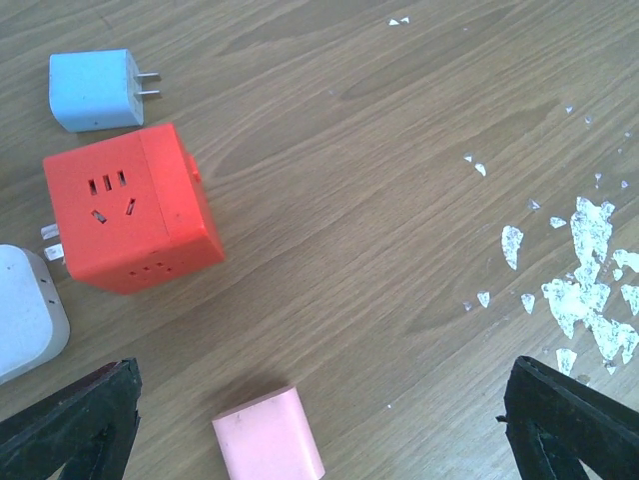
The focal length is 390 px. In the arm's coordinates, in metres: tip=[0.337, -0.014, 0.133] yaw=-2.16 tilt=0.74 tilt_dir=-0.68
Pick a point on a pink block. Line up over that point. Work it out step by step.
Pink block: at (265, 437)
Spot straight below the gripper: (304, 372)
Error right in the image ≈ -0.019 m
Error up in the image ≈ -0.028 m
Image right, in the arm's axes = (cos(yaw), sin(yaw)) = (cos(-2.16), sin(-2.16)) = (-0.556, -0.831)
Image up, in the arm's axes = (-sin(yaw), cos(yaw)) = (0.831, -0.556)
Move = error right * image right + error up * image up = -0.019 * (-0.556, -0.831) + (-0.028) * (0.831, -0.556) = (-0.013, 0.031) m
New position = tip + move = (0.337, -0.014) + (-0.013, 0.031) = (0.324, 0.017) m
Length of the move = sqrt((-0.013)^2 + 0.031^2) = 0.034 m
Lined up already (within 0.02 m)? 0.034 >= 0.02, so no
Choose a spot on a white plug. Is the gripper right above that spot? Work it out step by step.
White plug: at (34, 324)
Spot straight below the gripper: (304, 372)
Error right in the image ≈ -0.134 m
Error up in the image ≈ 0.025 m
Image right, in the arm's axes = (cos(yaw), sin(yaw)) = (cos(-2.16), sin(-2.16)) = (-0.556, -0.831)
Image up, in the arm's axes = (-sin(yaw), cos(yaw)) = (0.831, -0.556)
Move = error right * image right + error up * image up = -0.134 * (-0.556, -0.831) + 0.025 * (0.831, -0.556) = (0.095, 0.097) m
New position = tip + move = (0.337, -0.014) + (0.095, 0.097) = (0.432, 0.083) m
Length of the move = sqrt(0.095^2 + 0.097^2) = 0.136 m
Lined up (within 0.02 m)? 0.136 >= 0.02, so no
